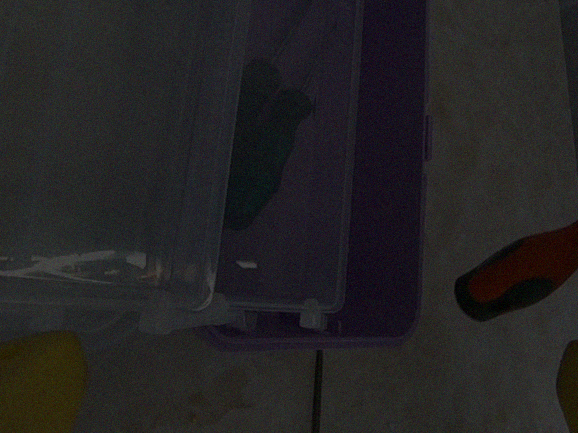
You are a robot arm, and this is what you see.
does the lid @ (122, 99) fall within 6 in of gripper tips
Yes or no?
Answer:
No.
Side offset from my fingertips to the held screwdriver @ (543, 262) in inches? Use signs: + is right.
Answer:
+4.2
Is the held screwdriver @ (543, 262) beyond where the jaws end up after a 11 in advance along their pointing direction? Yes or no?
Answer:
No.
